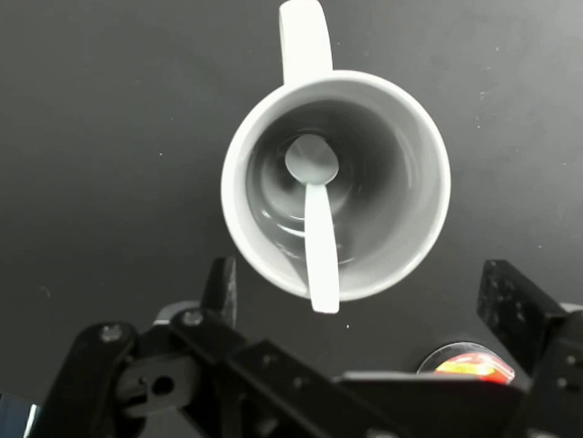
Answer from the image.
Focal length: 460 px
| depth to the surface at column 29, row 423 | 57.4 centimeters. |
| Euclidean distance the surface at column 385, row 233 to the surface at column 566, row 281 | 18.0 centimeters. |
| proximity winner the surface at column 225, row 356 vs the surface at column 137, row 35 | The surface at column 225, row 356. |
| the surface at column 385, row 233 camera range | 21.4 centimeters. |
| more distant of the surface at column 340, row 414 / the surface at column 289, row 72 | The surface at column 289, row 72. |
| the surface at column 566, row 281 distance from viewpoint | 31.8 centimeters. |
